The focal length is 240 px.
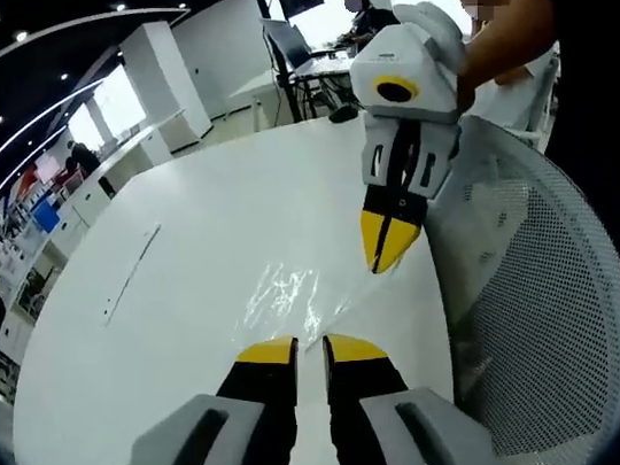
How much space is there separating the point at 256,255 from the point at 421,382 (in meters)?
0.297

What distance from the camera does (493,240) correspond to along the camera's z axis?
0.210 meters

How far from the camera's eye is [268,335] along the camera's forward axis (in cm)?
27.7

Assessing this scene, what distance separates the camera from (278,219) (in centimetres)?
42.8

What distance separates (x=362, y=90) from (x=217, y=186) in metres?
0.526

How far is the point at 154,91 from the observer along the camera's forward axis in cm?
301.5

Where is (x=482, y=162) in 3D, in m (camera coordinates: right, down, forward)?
(0.208, -0.081, 0.229)

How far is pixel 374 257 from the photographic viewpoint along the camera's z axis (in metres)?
0.195

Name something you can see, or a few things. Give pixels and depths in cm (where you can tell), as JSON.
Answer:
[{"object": "clear plastic zip bag", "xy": [287, 292]}, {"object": "white table", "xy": [162, 338], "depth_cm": 30.3}]

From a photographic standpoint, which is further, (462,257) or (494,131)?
(462,257)

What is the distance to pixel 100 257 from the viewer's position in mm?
531

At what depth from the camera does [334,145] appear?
0.579 metres

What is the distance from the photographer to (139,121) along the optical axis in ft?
12.433

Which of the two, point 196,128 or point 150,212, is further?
point 196,128

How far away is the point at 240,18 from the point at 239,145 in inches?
167.20

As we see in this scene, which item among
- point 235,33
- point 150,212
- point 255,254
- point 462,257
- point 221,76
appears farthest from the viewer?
point 221,76

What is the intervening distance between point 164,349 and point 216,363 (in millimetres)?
102

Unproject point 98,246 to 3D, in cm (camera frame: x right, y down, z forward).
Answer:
(-72.1, 5.6, 59.4)
